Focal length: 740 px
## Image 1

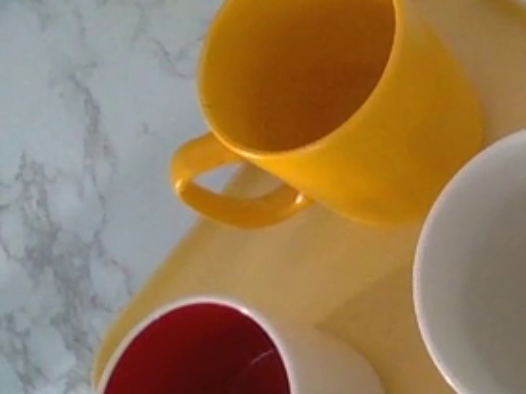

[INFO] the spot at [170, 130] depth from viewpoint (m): 0.418
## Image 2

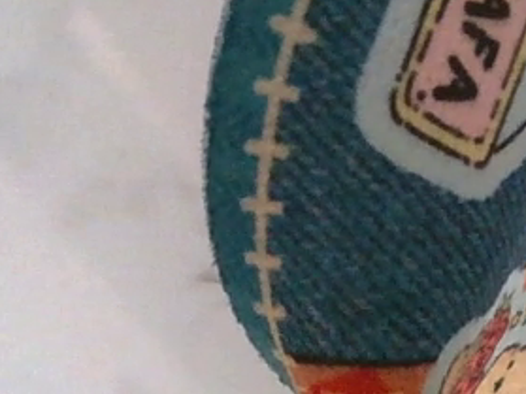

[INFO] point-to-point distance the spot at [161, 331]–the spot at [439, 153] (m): 0.104
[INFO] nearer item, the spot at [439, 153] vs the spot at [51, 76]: spot at [439, 153]
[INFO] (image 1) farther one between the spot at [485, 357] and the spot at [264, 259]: spot at [264, 259]
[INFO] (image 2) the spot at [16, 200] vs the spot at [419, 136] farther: spot at [16, 200]
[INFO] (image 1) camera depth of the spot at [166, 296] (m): 0.372
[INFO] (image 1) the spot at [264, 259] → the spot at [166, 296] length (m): 0.055
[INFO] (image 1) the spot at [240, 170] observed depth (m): 0.365
